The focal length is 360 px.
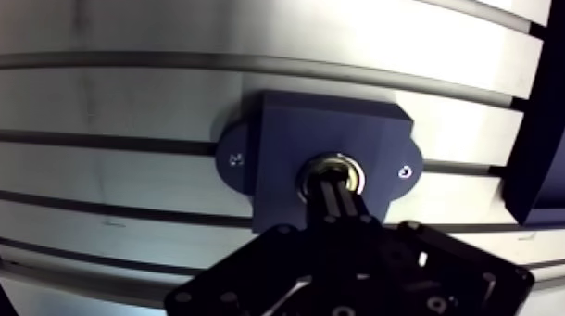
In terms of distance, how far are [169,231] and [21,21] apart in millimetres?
162

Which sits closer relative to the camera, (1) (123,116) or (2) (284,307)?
(2) (284,307)

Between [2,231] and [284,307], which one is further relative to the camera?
[2,231]

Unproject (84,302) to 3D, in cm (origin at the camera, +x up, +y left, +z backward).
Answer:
(-11.7, 15.9, -23.8)

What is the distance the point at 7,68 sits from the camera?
0.533 ft

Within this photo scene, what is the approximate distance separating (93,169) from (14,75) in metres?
0.08

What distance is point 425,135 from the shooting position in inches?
7.85

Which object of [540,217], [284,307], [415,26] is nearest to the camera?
[284,307]

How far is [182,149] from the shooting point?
0.20m

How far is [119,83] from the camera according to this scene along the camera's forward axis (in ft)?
0.57

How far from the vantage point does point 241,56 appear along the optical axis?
0.584 ft

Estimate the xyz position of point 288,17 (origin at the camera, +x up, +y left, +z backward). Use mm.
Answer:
(68, -3, -164)

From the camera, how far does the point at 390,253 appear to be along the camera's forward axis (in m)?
0.11

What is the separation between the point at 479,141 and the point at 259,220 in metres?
0.15

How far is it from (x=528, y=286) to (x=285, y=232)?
90 mm

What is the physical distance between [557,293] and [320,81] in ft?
1.18

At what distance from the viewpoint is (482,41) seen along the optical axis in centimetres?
17.2

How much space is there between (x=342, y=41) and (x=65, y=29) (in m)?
0.15

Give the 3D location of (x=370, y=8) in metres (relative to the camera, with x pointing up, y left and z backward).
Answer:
(0.074, -0.044, -0.163)

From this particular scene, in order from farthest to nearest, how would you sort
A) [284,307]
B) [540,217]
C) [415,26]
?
1. [540,217]
2. [415,26]
3. [284,307]

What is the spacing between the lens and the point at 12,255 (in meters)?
0.23

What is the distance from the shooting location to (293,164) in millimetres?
174
